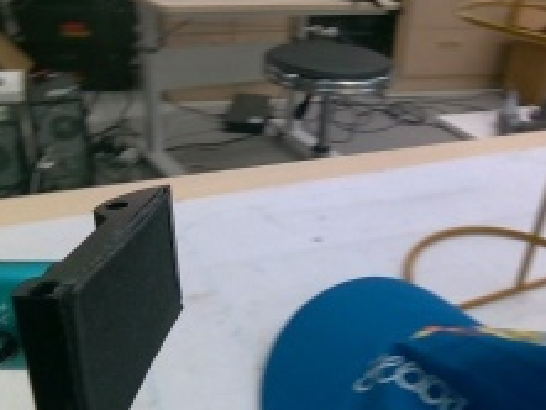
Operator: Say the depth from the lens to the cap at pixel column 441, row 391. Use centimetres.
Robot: 20.1 cm
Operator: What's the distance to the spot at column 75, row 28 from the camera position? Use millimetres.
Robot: 2589 mm
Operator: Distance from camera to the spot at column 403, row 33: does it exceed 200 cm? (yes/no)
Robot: Yes
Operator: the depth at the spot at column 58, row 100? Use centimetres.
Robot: 158.2 cm
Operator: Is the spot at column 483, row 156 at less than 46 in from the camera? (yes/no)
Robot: Yes
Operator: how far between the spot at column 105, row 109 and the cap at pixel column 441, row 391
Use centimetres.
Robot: 254.0 cm
